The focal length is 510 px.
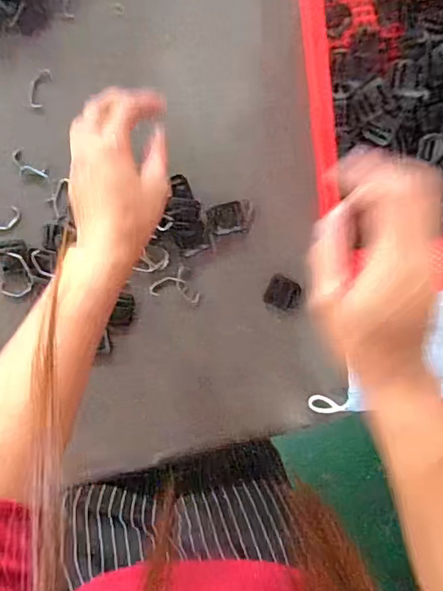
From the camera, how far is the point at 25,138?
0.481m

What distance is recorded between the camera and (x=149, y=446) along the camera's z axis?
20.19 inches

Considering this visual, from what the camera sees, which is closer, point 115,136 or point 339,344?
point 339,344

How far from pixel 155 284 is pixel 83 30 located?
0.246 meters

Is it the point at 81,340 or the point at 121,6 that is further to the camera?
the point at 121,6

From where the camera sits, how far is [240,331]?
1.709 feet

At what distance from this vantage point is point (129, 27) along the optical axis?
0.479 metres

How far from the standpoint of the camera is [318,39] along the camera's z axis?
0.369 meters

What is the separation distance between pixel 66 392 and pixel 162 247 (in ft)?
0.772

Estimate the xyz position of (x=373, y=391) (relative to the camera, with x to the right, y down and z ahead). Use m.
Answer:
(0.090, 0.058, 0.303)

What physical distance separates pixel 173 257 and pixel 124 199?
0.164 metres

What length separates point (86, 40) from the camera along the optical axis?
47.7 cm

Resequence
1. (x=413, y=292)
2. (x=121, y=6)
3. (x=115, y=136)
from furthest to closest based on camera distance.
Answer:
(x=121, y=6)
(x=115, y=136)
(x=413, y=292)

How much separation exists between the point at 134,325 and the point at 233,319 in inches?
3.98

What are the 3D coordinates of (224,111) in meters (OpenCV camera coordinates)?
(0.002, -0.174, 0.489)

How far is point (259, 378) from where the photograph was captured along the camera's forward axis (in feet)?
1.728

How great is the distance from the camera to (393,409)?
29.8cm

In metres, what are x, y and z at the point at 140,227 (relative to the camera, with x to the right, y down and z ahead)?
(-0.057, -0.047, 0.350)

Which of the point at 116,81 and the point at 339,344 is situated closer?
the point at 339,344

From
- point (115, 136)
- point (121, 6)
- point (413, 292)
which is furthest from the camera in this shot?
point (121, 6)

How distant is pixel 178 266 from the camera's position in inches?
19.93

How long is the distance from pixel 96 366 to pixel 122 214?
0.714 feet

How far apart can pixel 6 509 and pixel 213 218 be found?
33.6cm
